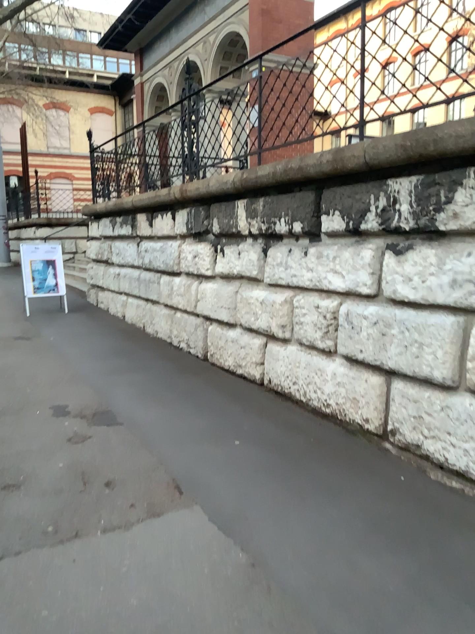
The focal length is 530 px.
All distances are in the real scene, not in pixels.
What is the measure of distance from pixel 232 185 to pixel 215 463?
270 cm

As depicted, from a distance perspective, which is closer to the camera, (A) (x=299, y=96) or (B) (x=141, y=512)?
(B) (x=141, y=512)

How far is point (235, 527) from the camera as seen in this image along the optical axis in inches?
103

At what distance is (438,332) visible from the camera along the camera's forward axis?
3.08 meters

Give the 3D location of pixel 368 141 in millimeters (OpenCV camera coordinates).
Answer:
(856, -1093, 3414)

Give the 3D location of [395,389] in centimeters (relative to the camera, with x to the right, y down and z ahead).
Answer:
(102, 50, 337)

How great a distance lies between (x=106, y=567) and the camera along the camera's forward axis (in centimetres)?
231

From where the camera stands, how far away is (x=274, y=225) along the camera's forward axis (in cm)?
455

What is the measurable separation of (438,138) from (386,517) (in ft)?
6.79

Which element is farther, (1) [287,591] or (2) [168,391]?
(2) [168,391]

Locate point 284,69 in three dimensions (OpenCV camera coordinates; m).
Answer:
(0.41, -2.04, 4.48)

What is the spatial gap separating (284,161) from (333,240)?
2.86 ft

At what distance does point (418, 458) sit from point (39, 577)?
7.20ft

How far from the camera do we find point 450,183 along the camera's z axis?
3.00 meters

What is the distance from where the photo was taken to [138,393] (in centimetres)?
460

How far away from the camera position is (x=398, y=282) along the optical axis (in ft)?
11.0

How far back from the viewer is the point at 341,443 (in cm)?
358

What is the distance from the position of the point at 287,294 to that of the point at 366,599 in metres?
2.65

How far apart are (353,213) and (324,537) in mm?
2167

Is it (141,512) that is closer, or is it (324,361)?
(141,512)

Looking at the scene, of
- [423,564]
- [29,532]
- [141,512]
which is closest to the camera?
[423,564]

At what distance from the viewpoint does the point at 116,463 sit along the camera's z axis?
130 inches

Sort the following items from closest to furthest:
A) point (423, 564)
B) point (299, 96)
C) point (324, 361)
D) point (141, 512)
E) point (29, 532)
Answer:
point (423, 564) < point (29, 532) < point (141, 512) < point (324, 361) < point (299, 96)
